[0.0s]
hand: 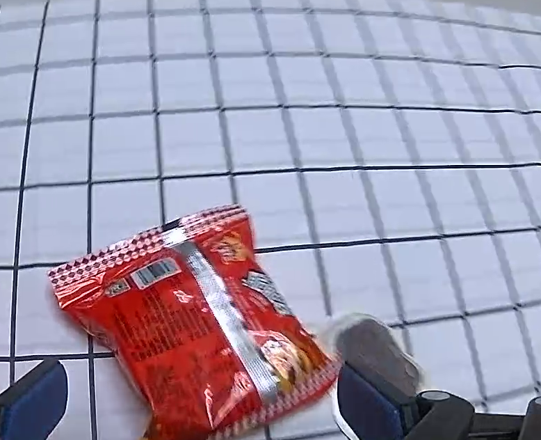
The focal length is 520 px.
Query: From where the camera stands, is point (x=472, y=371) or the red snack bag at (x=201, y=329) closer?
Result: the red snack bag at (x=201, y=329)
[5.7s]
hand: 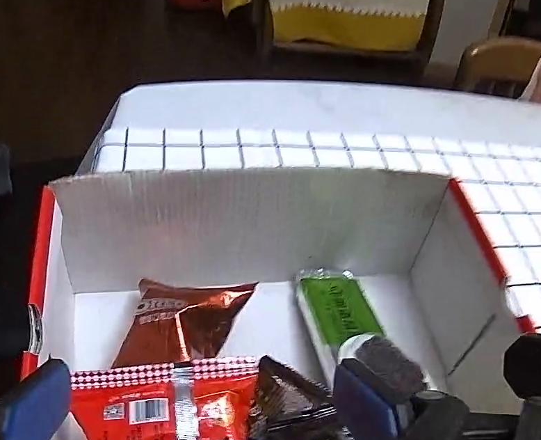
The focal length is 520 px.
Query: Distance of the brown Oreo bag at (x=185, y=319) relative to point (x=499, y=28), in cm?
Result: around 244 centimeters
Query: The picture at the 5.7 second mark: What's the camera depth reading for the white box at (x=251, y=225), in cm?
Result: around 36 centimeters
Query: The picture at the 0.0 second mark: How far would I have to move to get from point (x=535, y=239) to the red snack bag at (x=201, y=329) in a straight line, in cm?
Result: around 21 centimeters
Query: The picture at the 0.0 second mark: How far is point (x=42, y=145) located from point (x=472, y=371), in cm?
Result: around 26 centimeters
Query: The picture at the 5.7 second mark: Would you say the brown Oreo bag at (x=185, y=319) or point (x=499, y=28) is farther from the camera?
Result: point (x=499, y=28)
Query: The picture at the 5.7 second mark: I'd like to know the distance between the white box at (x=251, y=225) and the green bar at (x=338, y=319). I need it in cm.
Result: around 9 centimeters
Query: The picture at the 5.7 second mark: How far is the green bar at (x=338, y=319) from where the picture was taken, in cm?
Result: around 35 centimeters
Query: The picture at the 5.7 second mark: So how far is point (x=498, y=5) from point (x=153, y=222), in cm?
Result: around 235 centimeters
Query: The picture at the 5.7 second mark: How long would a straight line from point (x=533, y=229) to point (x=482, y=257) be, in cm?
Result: around 23 centimeters
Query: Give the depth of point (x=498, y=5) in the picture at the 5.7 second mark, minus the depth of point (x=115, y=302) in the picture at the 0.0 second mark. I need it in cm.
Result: 192 centimeters
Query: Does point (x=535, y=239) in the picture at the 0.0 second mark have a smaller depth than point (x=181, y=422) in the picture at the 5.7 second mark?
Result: no
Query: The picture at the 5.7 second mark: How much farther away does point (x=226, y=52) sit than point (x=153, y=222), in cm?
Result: around 182 centimeters
